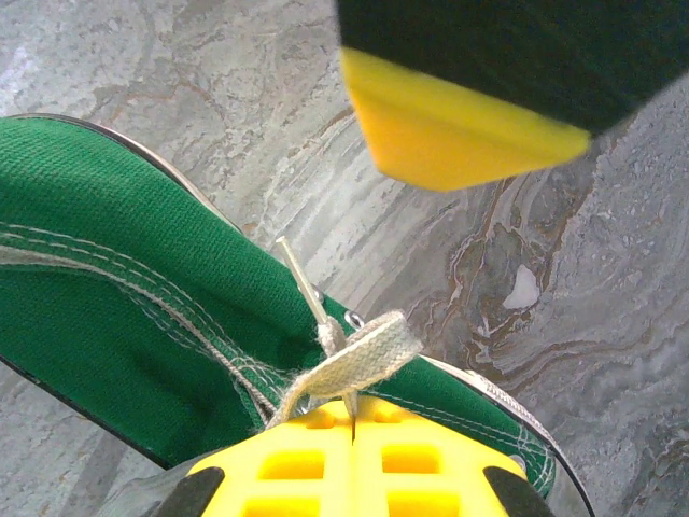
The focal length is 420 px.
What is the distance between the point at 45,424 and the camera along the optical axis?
12.9 centimetres

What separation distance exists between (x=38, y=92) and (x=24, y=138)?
53mm

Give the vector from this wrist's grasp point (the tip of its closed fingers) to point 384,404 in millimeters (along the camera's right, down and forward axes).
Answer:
(7, -6, -8)

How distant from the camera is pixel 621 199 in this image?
216 mm

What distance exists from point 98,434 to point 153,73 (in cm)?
11.9

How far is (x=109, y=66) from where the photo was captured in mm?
132

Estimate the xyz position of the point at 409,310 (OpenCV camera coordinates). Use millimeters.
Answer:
(26, 21, 174)

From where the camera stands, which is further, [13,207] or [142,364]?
[142,364]

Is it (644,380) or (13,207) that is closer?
(13,207)

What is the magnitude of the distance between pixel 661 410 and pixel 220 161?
0.265 meters

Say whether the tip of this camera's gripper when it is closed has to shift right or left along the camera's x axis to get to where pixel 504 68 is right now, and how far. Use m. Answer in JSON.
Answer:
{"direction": "right", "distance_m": 0.018}

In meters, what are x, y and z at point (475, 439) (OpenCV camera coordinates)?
(0.044, 0.062, 0.142)

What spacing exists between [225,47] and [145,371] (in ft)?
0.356

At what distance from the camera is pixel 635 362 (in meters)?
0.224

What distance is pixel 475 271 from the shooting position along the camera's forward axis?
18.5 centimetres

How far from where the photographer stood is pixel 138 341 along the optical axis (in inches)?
4.04

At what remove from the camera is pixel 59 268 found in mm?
91

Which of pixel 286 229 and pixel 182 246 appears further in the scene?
pixel 286 229

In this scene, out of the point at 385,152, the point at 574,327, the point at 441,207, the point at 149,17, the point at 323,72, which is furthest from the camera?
the point at 574,327

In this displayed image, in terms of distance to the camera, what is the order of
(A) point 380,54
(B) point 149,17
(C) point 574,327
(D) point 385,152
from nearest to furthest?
(A) point 380,54
(D) point 385,152
(B) point 149,17
(C) point 574,327

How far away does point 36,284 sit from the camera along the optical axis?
3.71 inches

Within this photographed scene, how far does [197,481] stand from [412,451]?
0.035 metres

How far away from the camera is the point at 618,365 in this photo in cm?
21.9

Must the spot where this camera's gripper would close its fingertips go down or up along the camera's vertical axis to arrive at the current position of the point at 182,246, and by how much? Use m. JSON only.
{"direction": "up", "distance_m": 0.038}

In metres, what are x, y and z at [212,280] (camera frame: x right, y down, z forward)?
(-0.032, 0.005, 0.102)

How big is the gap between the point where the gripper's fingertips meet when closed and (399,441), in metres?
0.024

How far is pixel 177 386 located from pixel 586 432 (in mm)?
205
